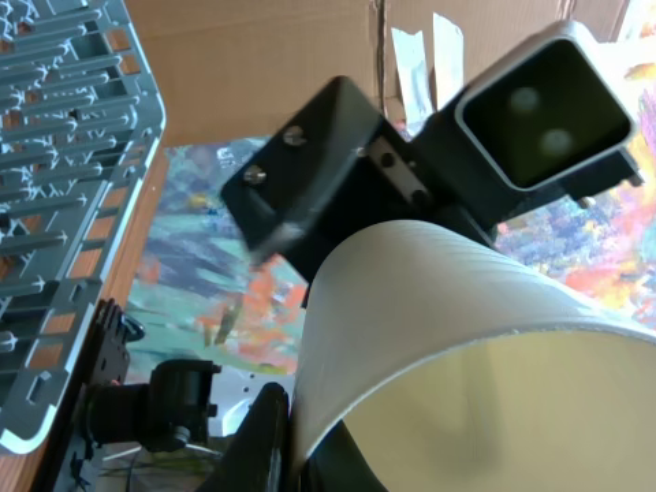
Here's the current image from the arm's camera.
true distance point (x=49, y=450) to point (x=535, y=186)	499 mm
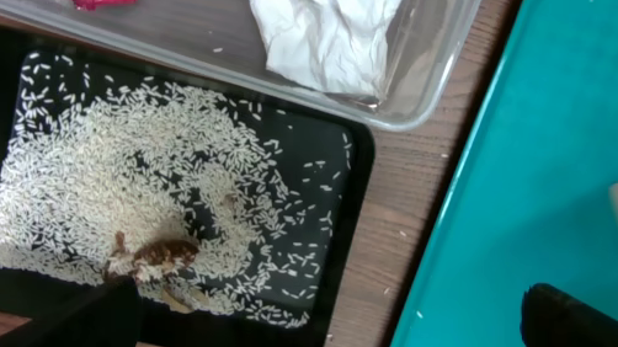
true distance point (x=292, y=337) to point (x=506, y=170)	213 mm
